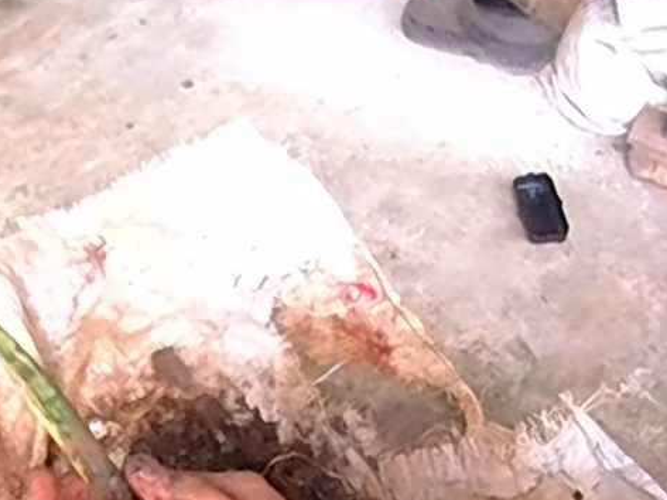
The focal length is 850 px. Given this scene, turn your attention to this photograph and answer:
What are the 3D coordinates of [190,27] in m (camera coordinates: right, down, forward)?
(-0.223, -0.347, 1.372)

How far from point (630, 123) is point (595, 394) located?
40.3cm

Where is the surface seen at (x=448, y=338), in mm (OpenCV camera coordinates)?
(128, 98, 936)

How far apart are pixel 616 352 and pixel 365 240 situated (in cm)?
32.4

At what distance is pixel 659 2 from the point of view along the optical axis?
1.007 m

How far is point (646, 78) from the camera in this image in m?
1.055

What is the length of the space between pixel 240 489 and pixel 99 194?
0.796 metres

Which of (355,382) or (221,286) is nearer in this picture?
(355,382)

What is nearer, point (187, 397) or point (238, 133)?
point (187, 397)

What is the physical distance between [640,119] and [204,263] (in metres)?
0.581

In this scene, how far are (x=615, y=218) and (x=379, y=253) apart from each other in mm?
291

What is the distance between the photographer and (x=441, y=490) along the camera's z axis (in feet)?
2.615

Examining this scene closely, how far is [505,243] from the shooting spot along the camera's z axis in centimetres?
101.9

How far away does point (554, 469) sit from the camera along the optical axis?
2.681 feet

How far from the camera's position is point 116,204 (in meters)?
1.108

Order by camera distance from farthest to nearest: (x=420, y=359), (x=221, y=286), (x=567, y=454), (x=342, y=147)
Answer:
(x=342, y=147) → (x=221, y=286) → (x=420, y=359) → (x=567, y=454)

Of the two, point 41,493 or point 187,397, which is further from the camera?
point 187,397

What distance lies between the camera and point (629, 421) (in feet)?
2.787

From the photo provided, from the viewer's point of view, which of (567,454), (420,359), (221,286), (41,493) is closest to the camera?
(41,493)

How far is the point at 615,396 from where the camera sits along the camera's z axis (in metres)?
0.869

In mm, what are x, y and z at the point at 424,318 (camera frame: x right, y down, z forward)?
(104, 78, 959)

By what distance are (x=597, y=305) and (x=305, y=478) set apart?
15.17 inches

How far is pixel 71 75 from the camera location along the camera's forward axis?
1308 millimetres
